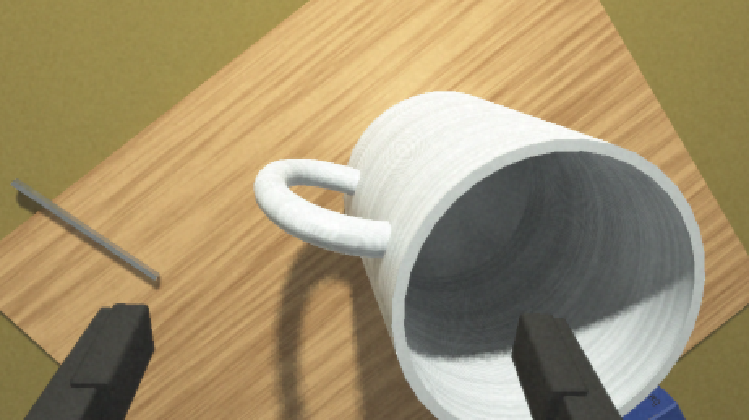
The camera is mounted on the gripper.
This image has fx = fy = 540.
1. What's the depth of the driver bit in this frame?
8.3 inches
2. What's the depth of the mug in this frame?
9.4 inches
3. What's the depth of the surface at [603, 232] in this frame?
7.2 inches
